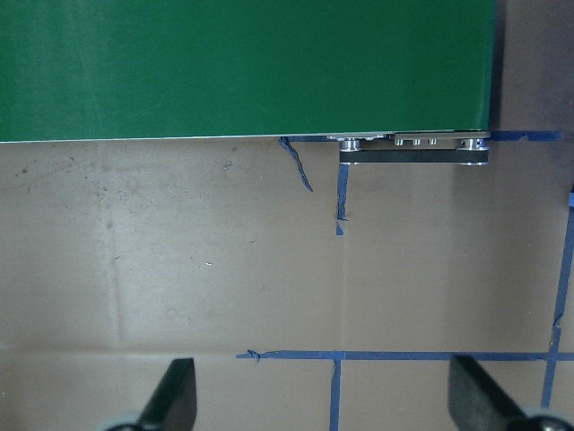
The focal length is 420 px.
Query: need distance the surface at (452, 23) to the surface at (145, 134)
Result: around 26.3 cm
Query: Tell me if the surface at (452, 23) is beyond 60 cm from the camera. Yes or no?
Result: no
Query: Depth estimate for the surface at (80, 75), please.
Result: around 34.2 cm
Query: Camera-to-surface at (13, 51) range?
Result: around 34.0 cm
